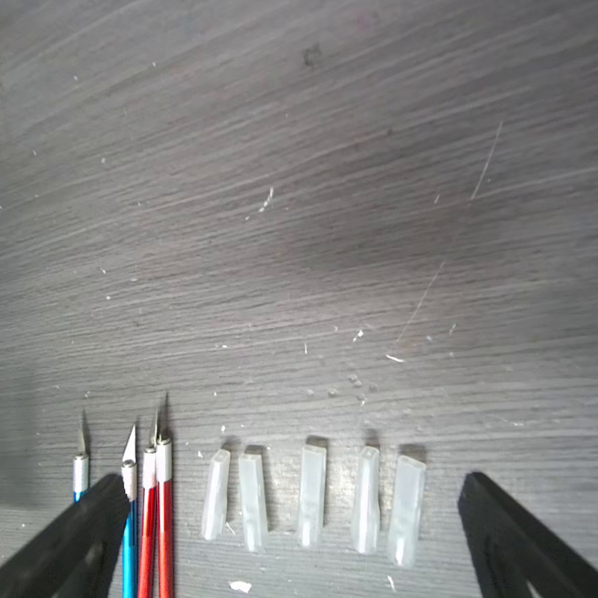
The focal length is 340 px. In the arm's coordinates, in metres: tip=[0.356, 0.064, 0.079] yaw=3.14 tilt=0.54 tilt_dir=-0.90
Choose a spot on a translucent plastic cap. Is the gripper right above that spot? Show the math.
Translucent plastic cap: pixel (411, 471)
Going straight down, the gripper lands at: (355, 403)
Gap right in the image ≈ 0.025 m
Gap up in the image ≈ -0.026 m
Image right, in the arm's axes = (cos(yaw), sin(yaw)) = (cos(3.14), sin(3.14)) = (-1.000, 0.002)
Image up, in the arm's axes = (-sin(yaw), cos(yaw)) = (-0.002, -1.000)
Move = gap right × image right + gap up × image up = 0.025 × (-1.000, 0.002) + (-0.026) × (-0.002, -1.000) = (-0.025, 0.026) m
Goal = tip + move = (0.356, 0.064) + (-0.025, 0.026) = (0.331, 0.090) m
Length of the move = √((-0.025)² + 0.026²) = 0.036 m
Lined up (within 0.02 m)? 0.036 ≥ 0.02, so no
